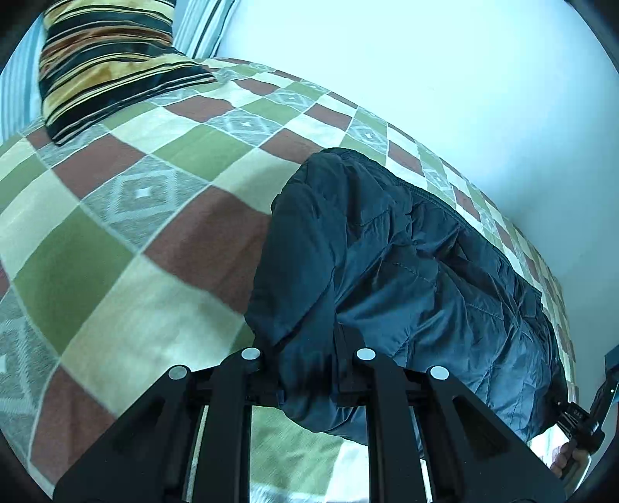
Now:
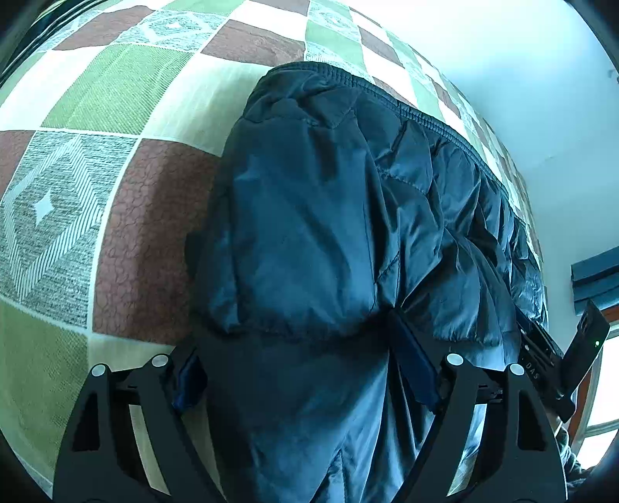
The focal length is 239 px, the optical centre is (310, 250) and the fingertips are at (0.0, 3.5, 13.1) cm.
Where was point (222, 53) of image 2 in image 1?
[272, 151]
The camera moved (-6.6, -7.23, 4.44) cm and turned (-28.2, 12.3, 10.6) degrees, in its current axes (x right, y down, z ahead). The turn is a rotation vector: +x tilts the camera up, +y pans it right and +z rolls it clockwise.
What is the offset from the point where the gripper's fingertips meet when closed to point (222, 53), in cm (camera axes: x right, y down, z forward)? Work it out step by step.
Match in image 1: (272, 151)
Lens distortion: too large to triangulate
Depth ≈ 14.4 cm
Right of the camera ≈ -7.7 cm
Down from the camera ≈ -17.1 cm
Offset = (right, down, depth) − fingertips = (-7.7, -17.1, 14.4) − (0.0, 3.5, 13.1) = (-7.7, -20.6, 1.3) cm
If I closed now, would that point be between the fingertips? no
